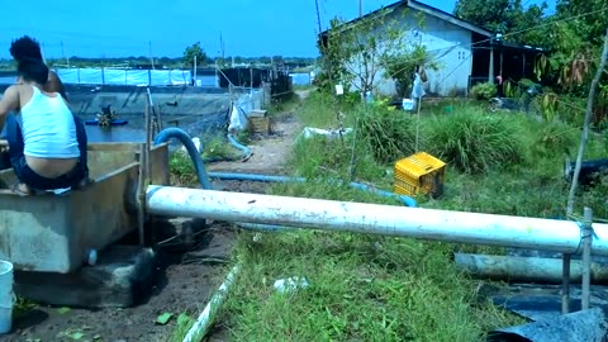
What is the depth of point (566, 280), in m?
3.63
